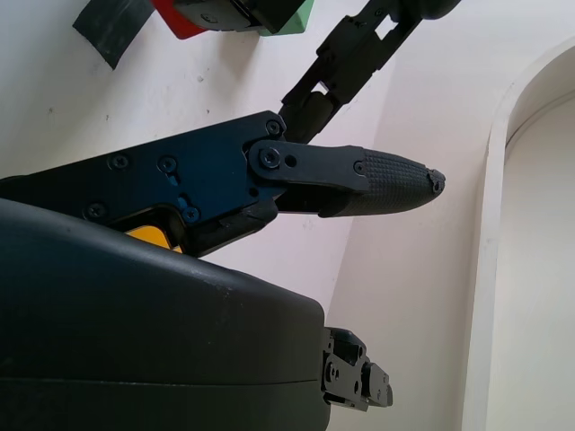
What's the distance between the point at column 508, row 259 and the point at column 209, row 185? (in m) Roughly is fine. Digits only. 0.71
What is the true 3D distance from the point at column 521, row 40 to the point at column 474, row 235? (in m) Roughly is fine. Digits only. 0.57
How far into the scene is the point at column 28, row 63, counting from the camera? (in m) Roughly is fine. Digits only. 0.16
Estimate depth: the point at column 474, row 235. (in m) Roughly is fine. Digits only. 0.63
